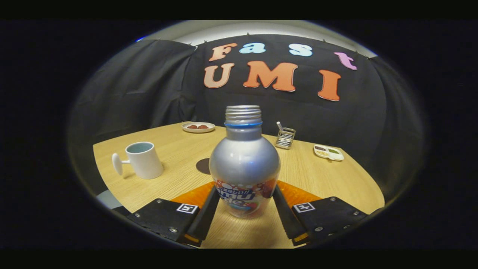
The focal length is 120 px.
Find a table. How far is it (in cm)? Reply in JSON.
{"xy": [328, 179], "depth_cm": 29.6}
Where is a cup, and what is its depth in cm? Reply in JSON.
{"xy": [143, 159], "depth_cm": 19.8}
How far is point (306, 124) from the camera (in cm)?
74.5
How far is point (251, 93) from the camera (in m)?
0.832
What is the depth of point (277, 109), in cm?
79.4
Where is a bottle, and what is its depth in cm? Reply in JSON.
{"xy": [245, 164], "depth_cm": 8.9}
